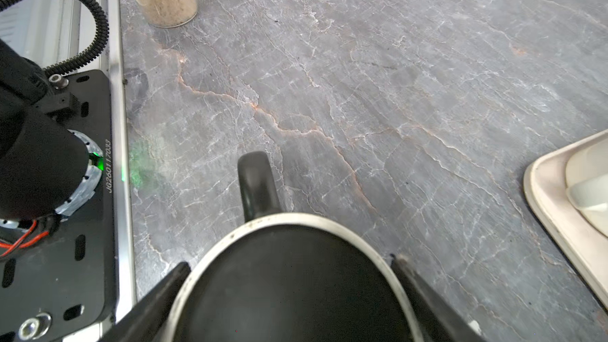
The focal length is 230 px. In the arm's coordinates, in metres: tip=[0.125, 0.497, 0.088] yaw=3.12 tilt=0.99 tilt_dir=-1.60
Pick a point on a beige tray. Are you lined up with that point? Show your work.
Beige tray: at (557, 221)
Spot straight below the gripper: (287, 276)
Gap right in the image ≈ 0.213 m
Gap up in the image ≈ 0.038 m
Image right, in the arm's axes = (cos(yaw), sin(yaw)) = (cos(3.12), sin(3.12)) = (-1.000, 0.022)
Image up, in the arm's axes = (-sin(yaw), cos(yaw)) = (-0.022, -1.000)
Move = gap right × image right + gap up × image up = 0.213 × (-1.000, 0.022) + 0.038 × (-0.022, -1.000) = (-0.214, -0.033) m
Goal = tip + move = (0.125, 0.497) + (-0.214, -0.033) = (-0.089, 0.464) m
Distance to move = √((-0.214)² + (-0.033)²) = 0.217 m
Lined up (within 0.02 m)? 0.217 ≥ 0.02, so no
